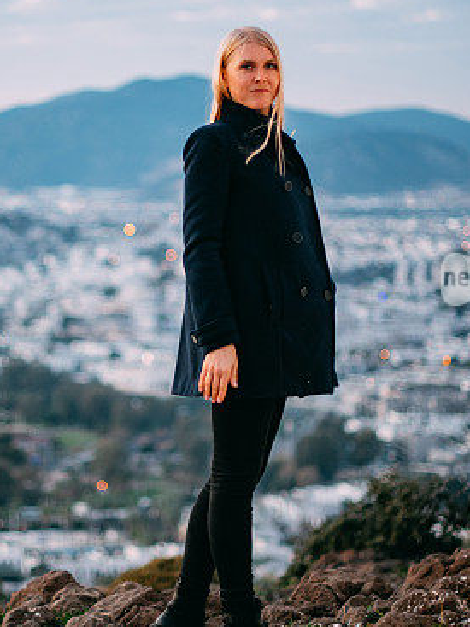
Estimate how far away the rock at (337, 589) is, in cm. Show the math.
Opposite edges: (285, 604), (377, 563)
True size ≈ 38.0 cm
Apparent size = √((377 − 285)² + (604 − 563)²) = 101 px
Focal length ≈ 1170 px
Depth = focal length × true size ÷ apparent size = 1170 × 38.0 ÷ 101 = 440.2 cm
